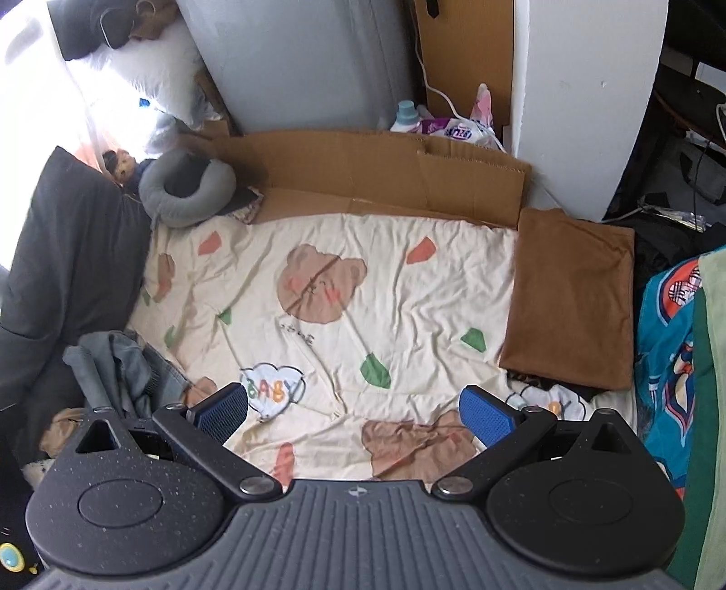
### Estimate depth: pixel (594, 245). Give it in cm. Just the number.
57.3

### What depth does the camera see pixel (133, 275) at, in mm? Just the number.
849

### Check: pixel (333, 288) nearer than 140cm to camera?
Yes

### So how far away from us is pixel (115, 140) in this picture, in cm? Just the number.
76.8

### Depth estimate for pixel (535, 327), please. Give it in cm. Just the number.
56.5

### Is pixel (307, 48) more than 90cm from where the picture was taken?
No

